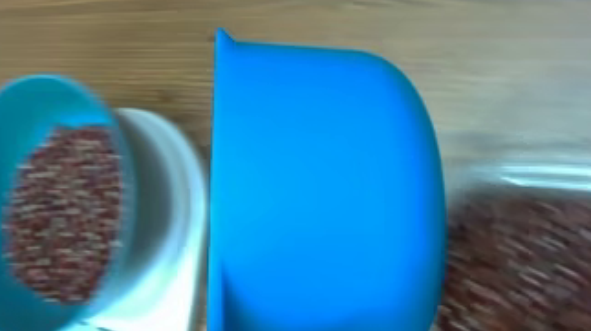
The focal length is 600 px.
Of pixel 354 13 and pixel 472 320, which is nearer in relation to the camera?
pixel 472 320

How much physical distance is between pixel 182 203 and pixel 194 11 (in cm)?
15.5

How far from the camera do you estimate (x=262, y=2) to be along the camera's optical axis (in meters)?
0.427

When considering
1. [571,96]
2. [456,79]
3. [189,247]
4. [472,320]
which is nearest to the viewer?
[472,320]

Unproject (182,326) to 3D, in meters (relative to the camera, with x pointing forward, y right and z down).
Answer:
(0.394, -0.077, 0.108)

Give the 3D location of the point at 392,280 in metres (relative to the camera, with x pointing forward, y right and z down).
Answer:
(0.107, 0.017, 0.020)

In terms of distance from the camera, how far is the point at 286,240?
102 mm

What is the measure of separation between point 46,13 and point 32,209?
0.198 m

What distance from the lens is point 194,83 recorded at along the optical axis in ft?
1.442

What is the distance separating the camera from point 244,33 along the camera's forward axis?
0.429m

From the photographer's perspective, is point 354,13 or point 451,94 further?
point 354,13

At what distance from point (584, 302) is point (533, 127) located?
10.1 cm

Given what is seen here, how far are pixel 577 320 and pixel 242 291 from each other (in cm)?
25.3

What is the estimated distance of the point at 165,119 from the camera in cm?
44.4

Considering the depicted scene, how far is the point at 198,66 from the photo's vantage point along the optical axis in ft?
1.447

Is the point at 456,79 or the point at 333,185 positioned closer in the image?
the point at 333,185

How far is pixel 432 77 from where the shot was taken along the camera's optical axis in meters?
0.375

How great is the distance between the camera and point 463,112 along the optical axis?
0.365 meters

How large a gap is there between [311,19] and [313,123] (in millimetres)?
314

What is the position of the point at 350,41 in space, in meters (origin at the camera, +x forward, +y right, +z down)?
(0.398, 0.035, -0.082)

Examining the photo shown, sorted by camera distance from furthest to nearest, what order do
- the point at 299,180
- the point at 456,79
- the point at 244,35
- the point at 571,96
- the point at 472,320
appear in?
the point at 244,35 → the point at 456,79 → the point at 571,96 → the point at 472,320 → the point at 299,180

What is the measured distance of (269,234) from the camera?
101 millimetres

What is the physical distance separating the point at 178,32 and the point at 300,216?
37.8 cm
